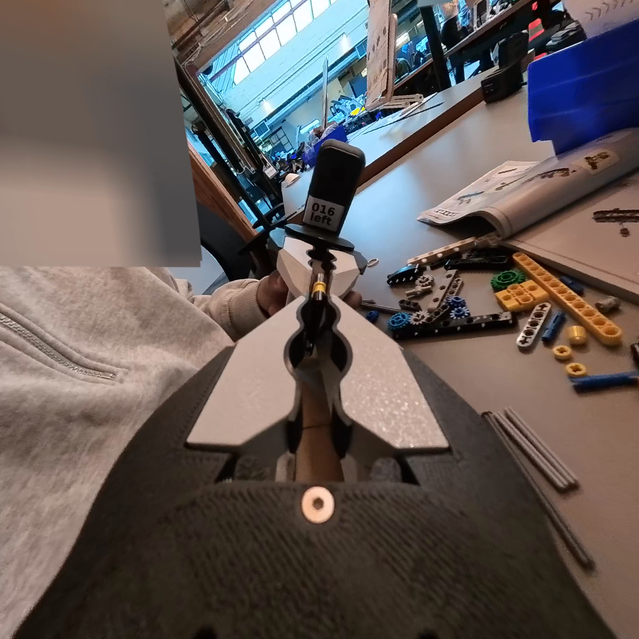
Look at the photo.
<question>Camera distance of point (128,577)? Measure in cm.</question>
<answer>About 4.1 cm from the camera.</answer>
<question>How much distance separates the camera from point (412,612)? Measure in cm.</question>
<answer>3.8 cm, roughly.</answer>
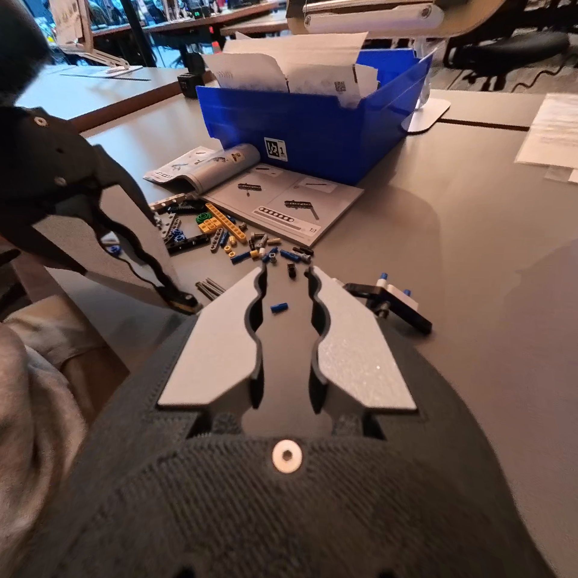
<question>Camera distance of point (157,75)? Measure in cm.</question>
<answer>About 89.3 cm from the camera.</answer>
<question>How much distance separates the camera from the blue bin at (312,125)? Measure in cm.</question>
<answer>29.9 cm, roughly.</answer>
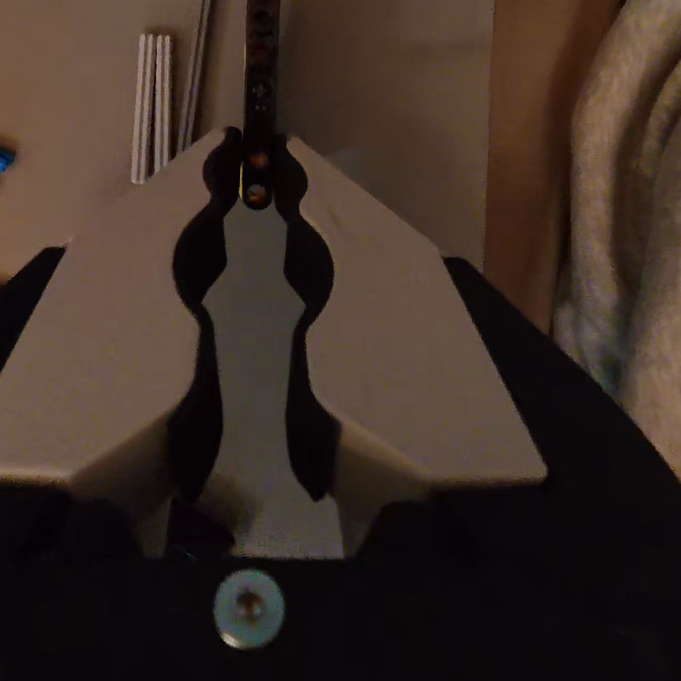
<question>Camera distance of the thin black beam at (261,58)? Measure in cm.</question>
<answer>About 12.4 cm from the camera.</answer>
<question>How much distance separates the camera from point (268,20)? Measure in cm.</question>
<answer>12.1 cm, roughly.</answer>
